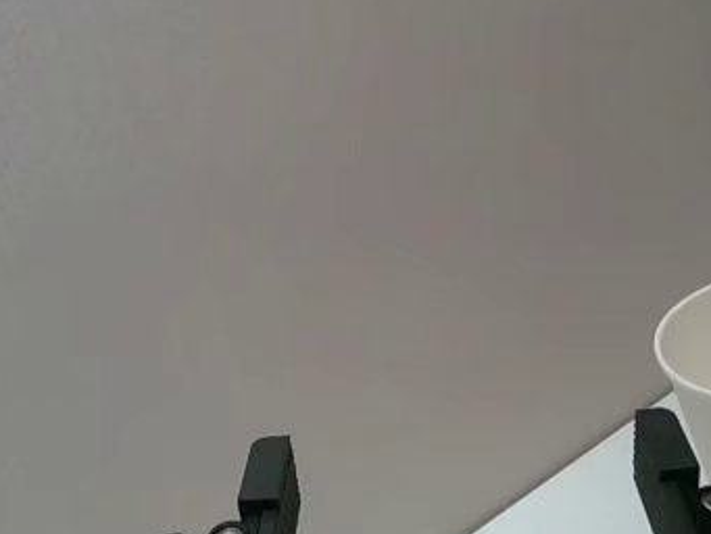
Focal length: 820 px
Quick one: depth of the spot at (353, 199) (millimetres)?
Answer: 344mm
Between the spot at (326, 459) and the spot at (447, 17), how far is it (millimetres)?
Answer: 196mm
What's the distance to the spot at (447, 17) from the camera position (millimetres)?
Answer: 344mm
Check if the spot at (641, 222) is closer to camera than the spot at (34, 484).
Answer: No
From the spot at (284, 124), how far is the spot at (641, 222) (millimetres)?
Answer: 200mm
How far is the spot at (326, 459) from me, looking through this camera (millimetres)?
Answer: 362mm
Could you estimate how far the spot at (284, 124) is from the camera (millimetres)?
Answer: 325mm
